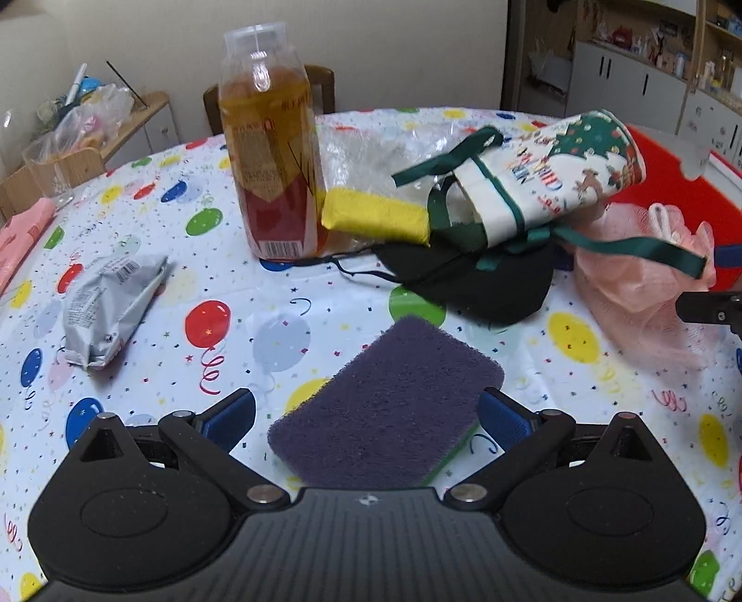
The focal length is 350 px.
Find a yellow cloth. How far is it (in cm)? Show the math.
Position in the image: (375, 215)
Opposite edges: (323, 205), (430, 230)
Span in pixels = √((430 − 323)² + (230 − 205)²) = 110 px
Actual span ≈ 8.8 cm
Depth = focal length × actual span ÷ span in pixels = 350 × 8.8 ÷ 110 = 28.0 cm
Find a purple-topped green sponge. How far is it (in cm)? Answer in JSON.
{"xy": [387, 398], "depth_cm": 16.2}
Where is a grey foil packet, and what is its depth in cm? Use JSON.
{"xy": [108, 307], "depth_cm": 21.5}
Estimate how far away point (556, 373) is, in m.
0.199
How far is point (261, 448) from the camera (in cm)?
17.6
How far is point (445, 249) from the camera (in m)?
0.265
